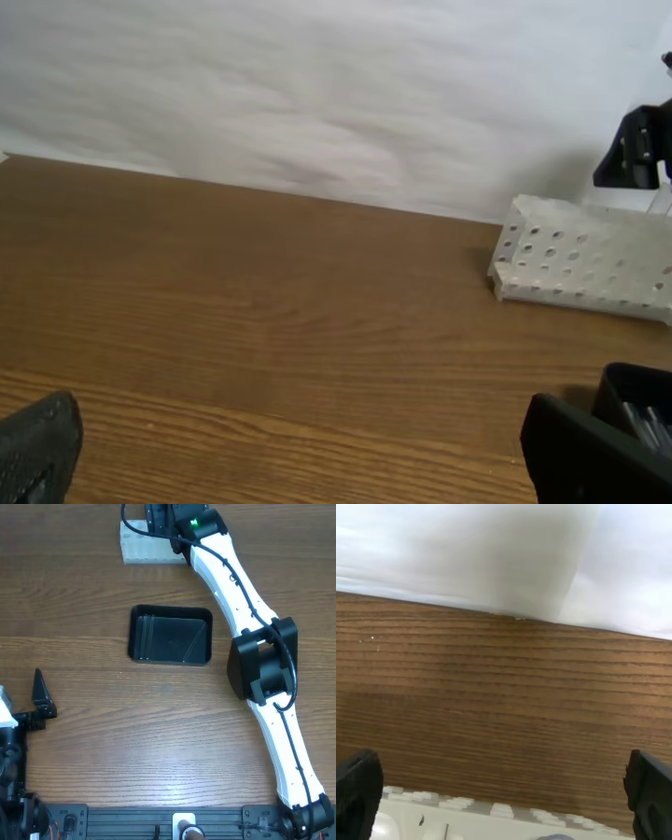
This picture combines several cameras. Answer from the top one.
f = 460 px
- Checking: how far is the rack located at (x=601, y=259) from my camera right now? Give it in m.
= 0.453
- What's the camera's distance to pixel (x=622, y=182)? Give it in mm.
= 429
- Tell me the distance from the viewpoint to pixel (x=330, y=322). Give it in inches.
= 15.8
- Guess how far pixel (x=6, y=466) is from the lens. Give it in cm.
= 7.1
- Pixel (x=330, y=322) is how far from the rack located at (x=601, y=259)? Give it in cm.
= 26.8
